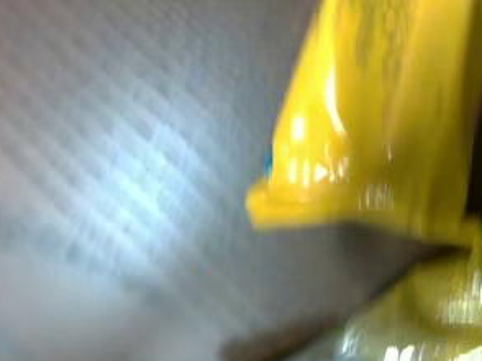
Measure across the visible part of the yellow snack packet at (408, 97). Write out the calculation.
Physical span ≈ 4.5 cm
Endpoints: (294, 78), (479, 109)
Span in the image = sqrt((479 - 294)^2 + (109 - 78)^2) = 188 px
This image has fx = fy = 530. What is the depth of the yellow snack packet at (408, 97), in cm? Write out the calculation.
Distance = focal length * physical span / span in the image = 530 * 4.5 / 188 = 12.7 cm
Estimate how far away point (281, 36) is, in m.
0.144
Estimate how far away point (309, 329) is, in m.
0.175
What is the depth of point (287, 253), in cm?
16.6
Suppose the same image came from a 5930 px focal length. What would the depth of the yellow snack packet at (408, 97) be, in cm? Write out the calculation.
Distance = focal length * physical span / span in the image = 5930 * 4.5 / 188 = 141.9 cm
